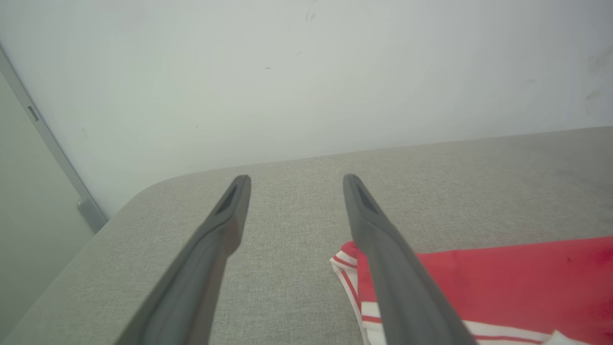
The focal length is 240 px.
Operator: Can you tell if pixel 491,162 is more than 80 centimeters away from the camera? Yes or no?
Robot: No.
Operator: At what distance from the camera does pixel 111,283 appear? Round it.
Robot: 26 centimeters.
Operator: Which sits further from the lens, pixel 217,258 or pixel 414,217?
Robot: Pixel 414,217.
